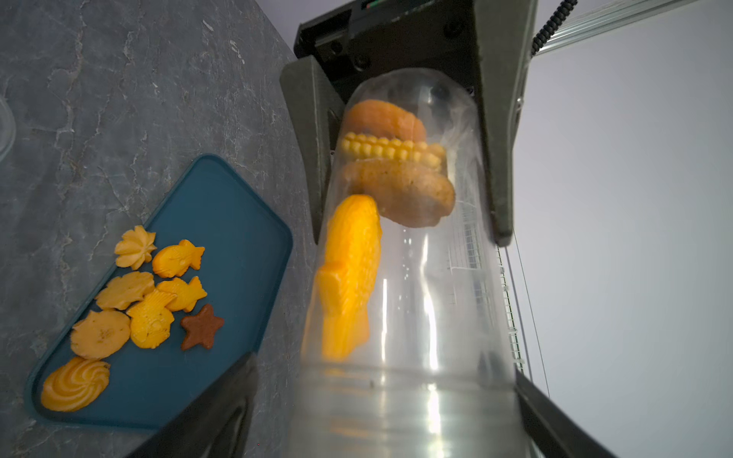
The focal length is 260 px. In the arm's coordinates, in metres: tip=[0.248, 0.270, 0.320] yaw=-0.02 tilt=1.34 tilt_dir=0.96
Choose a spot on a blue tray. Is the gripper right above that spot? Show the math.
Blue tray: at (212, 210)
Going straight down, the gripper lands at: (12, 364)
Error right in the picture: about 0.109 m
Error up in the picture: about 0.188 m
Picture right, in the arm's axes = (cos(yaw), sin(yaw)) = (cos(-0.02), sin(-0.02)) = (1.000, -0.020)
Picture up, in the arm's axes = (-sin(yaw), cos(yaw)) = (0.020, 1.000)
Move = error right * picture right + error up * picture up = 0.109 * (1.000, -0.020) + 0.188 * (0.020, 1.000) = (0.113, 0.186) m
Goal = tip + move = (0.248, 0.270) + (0.113, 0.186) = (0.361, 0.456) m
Distance to move = sqrt(0.113^2 + 0.186^2) = 0.218 m
Lined up (within 0.02 m)? 0.218 >= 0.02, so no
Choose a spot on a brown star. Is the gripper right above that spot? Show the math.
Brown star: at (202, 325)
Going straight down, the gripper lands at: (12, 364)
Error right in the picture: about 0.132 m
Error up in the picture: about 0.042 m
Picture right, in the arm's axes = (cos(yaw), sin(yaw)) = (cos(-0.02), sin(-0.02)) = (1.000, -0.020)
Picture up, in the arm's axes = (-sin(yaw), cos(yaw)) = (0.020, 1.000)
Move = error right * picture right + error up * picture up = 0.132 * (1.000, -0.020) + 0.042 * (0.020, 1.000) = (0.133, 0.039) m
Goal = tip + move = (0.248, 0.270) + (0.133, 0.039) = (0.381, 0.309) m
Distance to move = sqrt(0.133^2 + 0.039^2) = 0.139 m
Lined up (within 0.02 m)? 0.139 >= 0.02, so no
